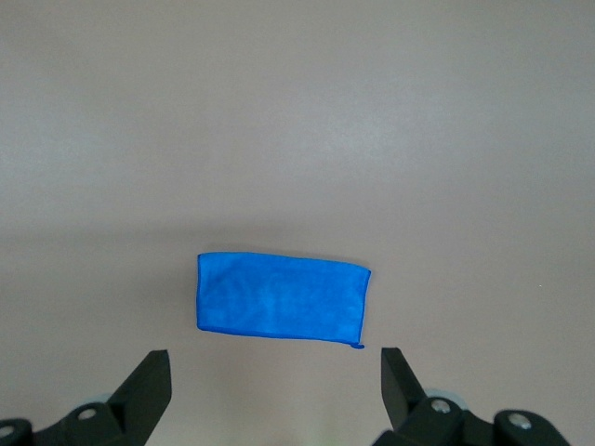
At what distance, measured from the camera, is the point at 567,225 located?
606mm

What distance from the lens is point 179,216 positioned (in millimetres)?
615

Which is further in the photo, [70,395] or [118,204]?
[70,395]

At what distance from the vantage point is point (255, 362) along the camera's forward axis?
2.154 feet

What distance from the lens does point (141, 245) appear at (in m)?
0.623

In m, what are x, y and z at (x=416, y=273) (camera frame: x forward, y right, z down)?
(0.624, 0.202, 0.085)

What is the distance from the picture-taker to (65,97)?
58.4 cm

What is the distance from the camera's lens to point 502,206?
23.76 inches

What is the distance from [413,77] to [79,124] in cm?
55.2

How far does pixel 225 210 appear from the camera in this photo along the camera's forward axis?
2.008 ft

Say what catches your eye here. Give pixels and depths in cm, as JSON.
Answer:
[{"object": "towel", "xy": [282, 306], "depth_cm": 63.7}]

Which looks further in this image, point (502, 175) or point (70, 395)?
point (70, 395)

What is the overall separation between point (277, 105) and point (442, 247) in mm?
366

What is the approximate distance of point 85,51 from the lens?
22.56 inches

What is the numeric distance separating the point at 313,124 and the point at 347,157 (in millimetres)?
76

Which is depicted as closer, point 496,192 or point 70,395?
point 496,192

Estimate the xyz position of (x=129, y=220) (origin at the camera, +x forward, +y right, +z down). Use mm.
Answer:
(616, -293, -7)

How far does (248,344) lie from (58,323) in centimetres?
34.9
